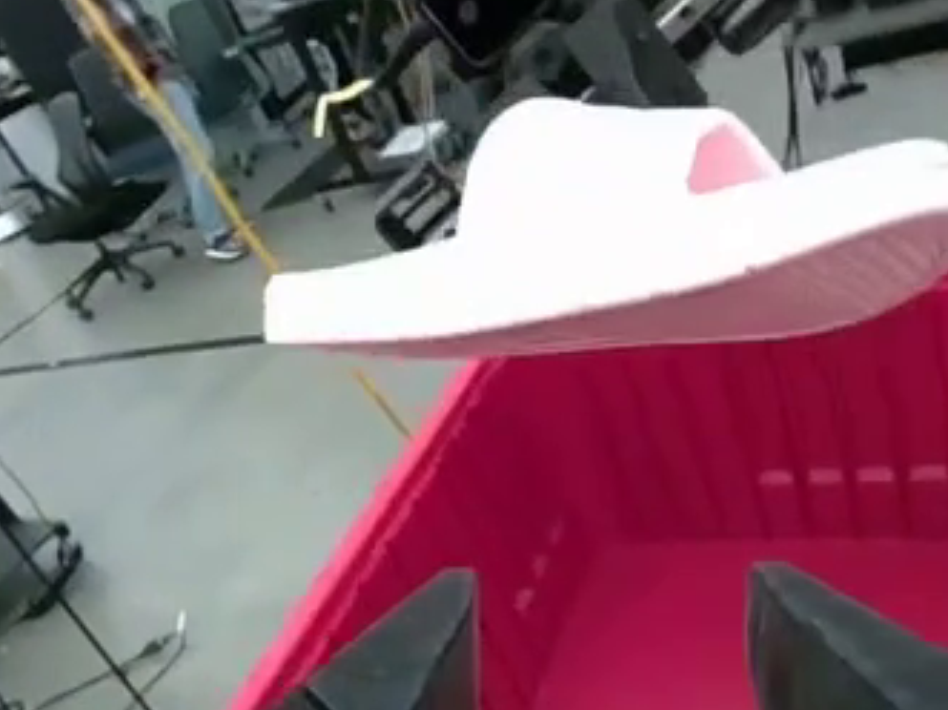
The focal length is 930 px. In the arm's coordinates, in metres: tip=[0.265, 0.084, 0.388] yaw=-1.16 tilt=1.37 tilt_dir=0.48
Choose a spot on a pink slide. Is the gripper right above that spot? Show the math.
Pink slide: at (642, 236)
Where the gripper would land: below the image
Gap right in the image ~ 0.017 m
Gap up in the image ~ 0.119 m
Image right, in the arm's axes = (cos(yaw), sin(yaw)) = (cos(-1.16), sin(-1.16)) = (0.399, -0.917)
Image up, in the arm's axes = (-sin(yaw), cos(yaw)) = (0.917, 0.399)
Move = gap right * image right + gap up * image up = 0.017 * (0.399, -0.917) + 0.119 * (0.917, 0.399) = (0.116, 0.032) m
Goal = tip + move = (0.265, 0.084) + (0.116, 0.032) = (0.381, 0.116) m
Distance to move = sqrt(0.116**2 + 0.032**2) = 0.120 m
Lined up (within 0.02 m)? 0.120 >= 0.02, so no
